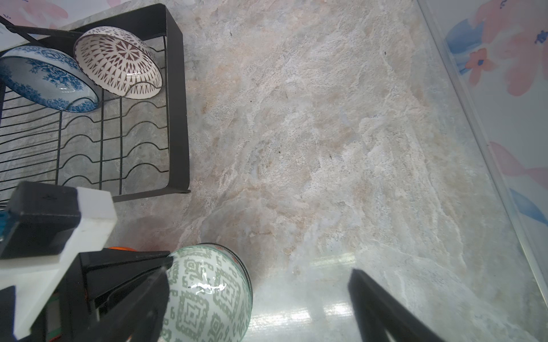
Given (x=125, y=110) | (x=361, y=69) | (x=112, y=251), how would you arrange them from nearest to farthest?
1. (x=112, y=251)
2. (x=361, y=69)
3. (x=125, y=110)

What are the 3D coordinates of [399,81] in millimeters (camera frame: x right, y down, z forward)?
(216, -130, 296)

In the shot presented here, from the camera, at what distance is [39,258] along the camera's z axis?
0.109 metres

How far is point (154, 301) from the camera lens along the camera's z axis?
2.92 inches

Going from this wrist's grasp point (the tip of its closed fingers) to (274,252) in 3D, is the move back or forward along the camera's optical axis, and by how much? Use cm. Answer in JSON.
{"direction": "forward", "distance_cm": 18.9}

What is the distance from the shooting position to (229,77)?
1.132 feet

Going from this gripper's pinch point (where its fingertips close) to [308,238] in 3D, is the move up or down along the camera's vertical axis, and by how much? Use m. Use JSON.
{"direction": "down", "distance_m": 0.042}

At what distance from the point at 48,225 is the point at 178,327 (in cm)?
10.5

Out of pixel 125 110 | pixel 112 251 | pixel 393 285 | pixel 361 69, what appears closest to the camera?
pixel 112 251

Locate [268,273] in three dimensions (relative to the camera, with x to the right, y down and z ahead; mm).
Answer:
(13, 140, 280)

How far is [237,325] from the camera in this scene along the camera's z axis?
0.540 ft

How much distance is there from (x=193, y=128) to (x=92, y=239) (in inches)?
9.51

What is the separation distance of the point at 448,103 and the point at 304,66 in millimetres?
219

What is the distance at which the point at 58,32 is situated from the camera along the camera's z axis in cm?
32.1

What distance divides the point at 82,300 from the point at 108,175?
264 millimetres

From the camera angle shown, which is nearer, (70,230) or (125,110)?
(70,230)

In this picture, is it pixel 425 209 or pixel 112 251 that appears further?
pixel 425 209

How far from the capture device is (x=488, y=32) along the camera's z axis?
0.916 ft

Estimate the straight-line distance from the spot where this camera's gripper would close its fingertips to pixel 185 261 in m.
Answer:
0.099

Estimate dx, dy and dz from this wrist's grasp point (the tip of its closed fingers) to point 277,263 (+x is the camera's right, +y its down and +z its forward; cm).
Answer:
(2.7, 7.6, 18.6)

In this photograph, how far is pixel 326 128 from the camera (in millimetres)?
302

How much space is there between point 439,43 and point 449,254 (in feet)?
0.961

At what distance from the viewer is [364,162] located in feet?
0.934

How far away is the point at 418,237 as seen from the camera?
258 millimetres

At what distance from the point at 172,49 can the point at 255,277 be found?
1.164 feet

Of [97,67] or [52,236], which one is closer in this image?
[52,236]

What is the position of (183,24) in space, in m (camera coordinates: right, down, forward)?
(-0.150, -0.273, 0.381)
